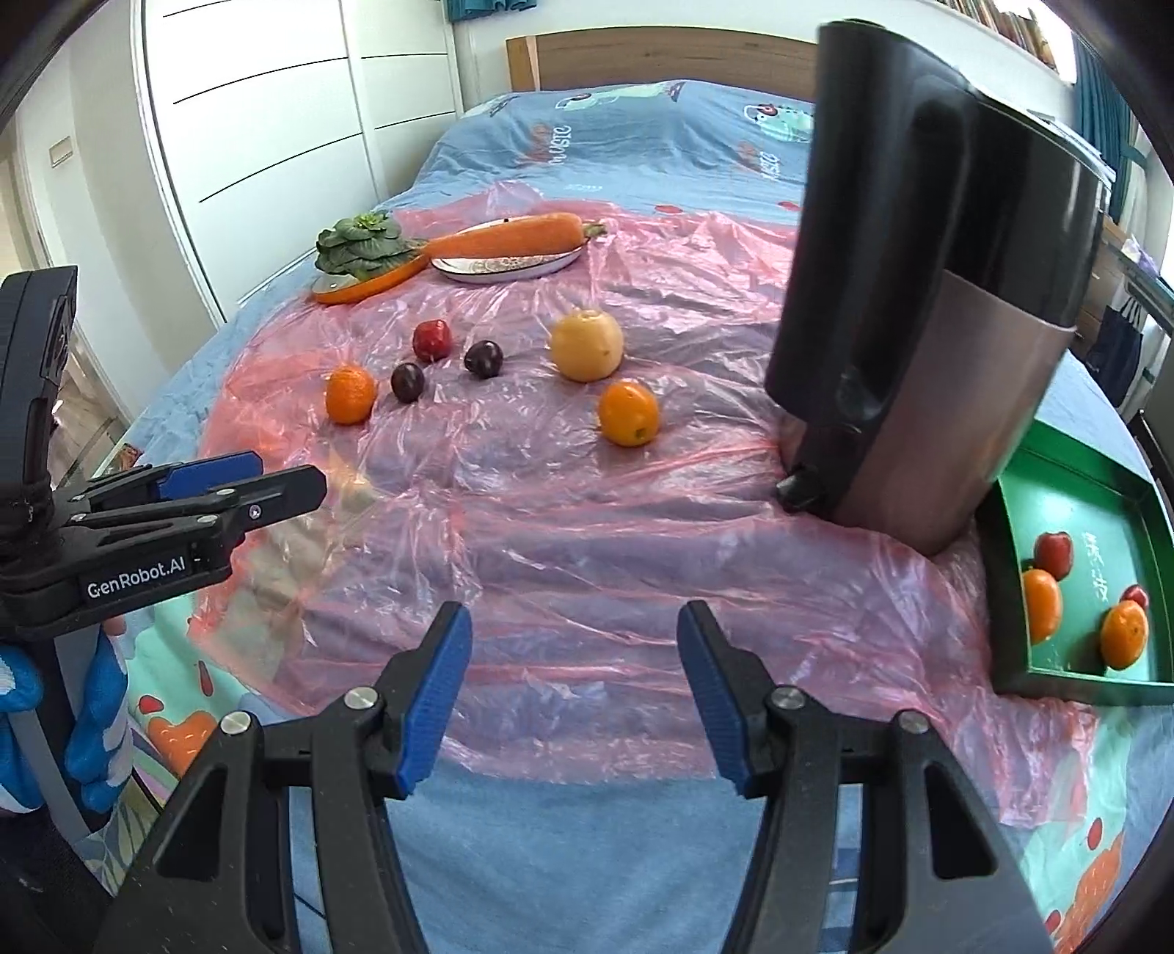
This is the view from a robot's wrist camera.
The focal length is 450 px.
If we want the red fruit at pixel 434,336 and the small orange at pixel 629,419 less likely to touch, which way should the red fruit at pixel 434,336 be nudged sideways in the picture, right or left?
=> Left.
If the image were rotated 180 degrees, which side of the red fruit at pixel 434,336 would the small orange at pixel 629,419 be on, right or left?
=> Left.
